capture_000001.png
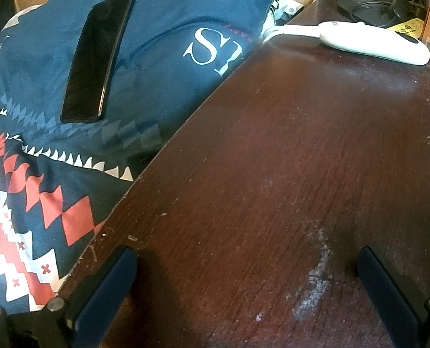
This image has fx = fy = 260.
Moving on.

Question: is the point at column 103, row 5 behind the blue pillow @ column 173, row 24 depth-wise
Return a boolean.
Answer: true

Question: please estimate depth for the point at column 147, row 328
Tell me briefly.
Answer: Maybe 11.5 cm.

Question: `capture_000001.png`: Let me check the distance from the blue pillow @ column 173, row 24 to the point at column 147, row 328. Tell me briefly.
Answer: roughly 37.3 cm

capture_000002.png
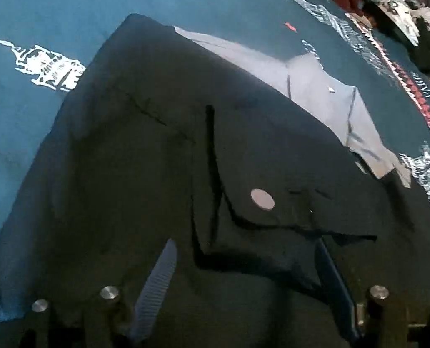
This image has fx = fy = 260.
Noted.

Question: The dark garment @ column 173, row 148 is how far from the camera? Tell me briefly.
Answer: Roughly 17.2 cm.

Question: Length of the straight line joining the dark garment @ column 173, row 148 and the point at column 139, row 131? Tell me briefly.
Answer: Straight line: 2.7 cm.

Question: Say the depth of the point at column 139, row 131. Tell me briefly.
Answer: Around 16.9 cm.

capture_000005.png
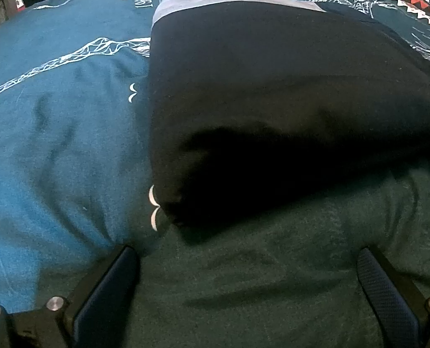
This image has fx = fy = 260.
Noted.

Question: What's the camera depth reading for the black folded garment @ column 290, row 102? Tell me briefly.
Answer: Depth: 9.3 cm.

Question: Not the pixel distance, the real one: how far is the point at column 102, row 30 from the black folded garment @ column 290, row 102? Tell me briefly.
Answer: approx 27.7 cm

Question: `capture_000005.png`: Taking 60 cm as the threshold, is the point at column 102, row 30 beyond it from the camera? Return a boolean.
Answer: false

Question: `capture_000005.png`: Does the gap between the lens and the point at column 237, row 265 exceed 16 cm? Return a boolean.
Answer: false

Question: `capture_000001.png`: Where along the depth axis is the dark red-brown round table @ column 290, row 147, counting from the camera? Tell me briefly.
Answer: Roughly 18.0 cm.

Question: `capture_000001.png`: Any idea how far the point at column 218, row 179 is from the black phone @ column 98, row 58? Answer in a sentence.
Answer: I'd say 36.8 cm.

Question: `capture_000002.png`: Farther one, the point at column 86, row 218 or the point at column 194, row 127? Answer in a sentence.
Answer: It would be the point at column 194, row 127.

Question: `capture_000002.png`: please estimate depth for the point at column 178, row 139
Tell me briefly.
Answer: Depth: 17.6 cm.

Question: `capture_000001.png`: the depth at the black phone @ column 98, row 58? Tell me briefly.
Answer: About 38.9 cm from the camera.

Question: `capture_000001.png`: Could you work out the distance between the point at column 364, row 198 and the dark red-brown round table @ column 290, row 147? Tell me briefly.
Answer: Somewhere around 6.4 cm.

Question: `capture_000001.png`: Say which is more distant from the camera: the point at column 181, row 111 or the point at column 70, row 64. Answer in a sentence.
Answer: The point at column 70, row 64 lies farther out.

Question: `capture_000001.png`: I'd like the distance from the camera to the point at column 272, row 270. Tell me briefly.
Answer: Close to 12.7 cm.

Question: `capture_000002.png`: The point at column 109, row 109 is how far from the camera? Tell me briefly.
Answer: 16.9 cm or so.

